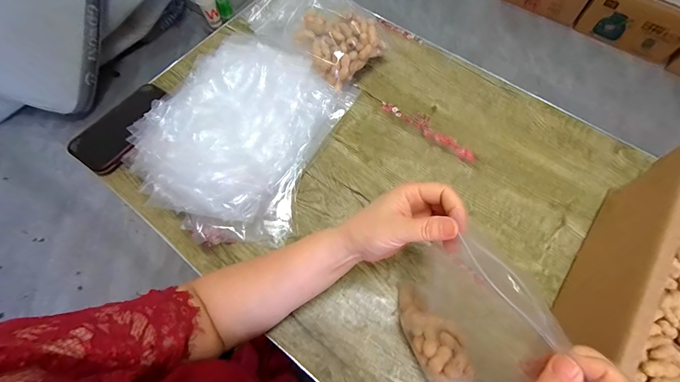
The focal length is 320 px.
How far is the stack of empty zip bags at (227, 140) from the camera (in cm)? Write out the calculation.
Edge pixels: (284, 50), (195, 239)
True span ≈ 31.6 cm
Apparent span = √((284 − 195)² + (239 − 50)²) = 209 px
Distance = focal length × true span ÷ apparent span = 320 × 31.6 ÷ 209 = 48.4 cm
